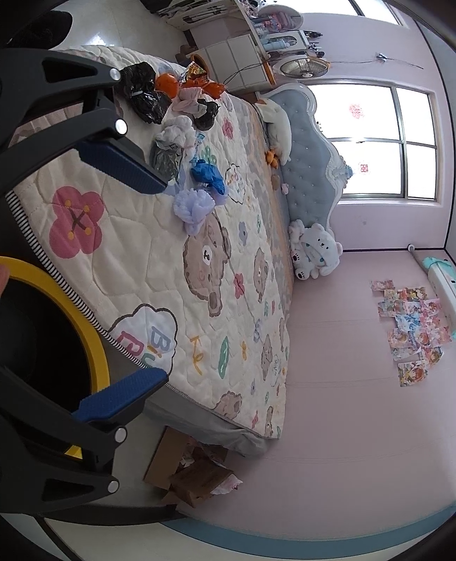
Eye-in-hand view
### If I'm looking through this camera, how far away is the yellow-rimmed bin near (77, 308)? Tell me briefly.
Roughly 20.5 centimetres.

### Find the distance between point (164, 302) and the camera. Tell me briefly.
Maybe 33.4 centimetres.

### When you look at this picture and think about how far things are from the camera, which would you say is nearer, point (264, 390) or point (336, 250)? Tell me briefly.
Point (264, 390) is closer.

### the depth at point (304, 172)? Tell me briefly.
Roughly 193.7 centimetres.

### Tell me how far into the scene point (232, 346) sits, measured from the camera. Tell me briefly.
Somewhere near 58.0 centimetres.

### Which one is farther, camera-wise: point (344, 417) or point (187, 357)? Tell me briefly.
I'd go with point (344, 417).

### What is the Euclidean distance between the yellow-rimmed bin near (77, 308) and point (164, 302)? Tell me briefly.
About 14.9 centimetres apart.

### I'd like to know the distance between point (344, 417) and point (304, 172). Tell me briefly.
Around 223.1 centimetres, point to point.

